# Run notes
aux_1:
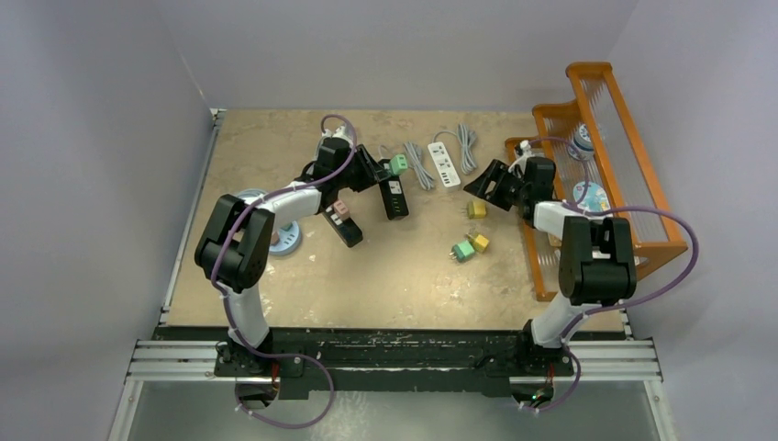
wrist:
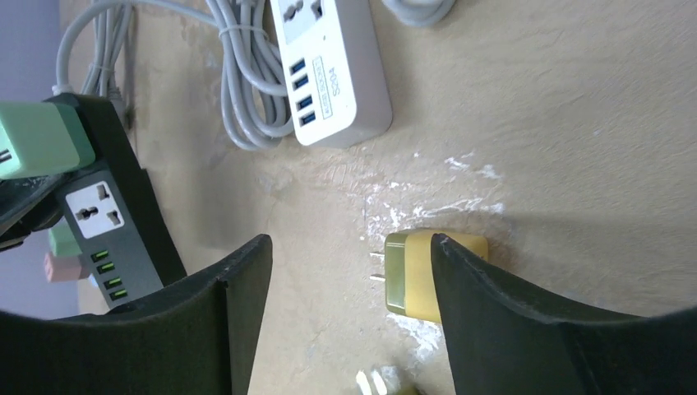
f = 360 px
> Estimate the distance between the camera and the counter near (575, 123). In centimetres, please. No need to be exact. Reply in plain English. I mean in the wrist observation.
About 15 cm from the camera.
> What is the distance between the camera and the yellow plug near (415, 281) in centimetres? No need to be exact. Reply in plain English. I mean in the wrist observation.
Estimated at 17 cm.
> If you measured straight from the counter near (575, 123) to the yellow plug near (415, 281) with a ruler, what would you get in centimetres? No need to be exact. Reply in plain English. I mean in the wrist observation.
Estimated: 10 cm.
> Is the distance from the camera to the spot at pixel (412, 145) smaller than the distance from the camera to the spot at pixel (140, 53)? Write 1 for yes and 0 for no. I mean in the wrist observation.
1
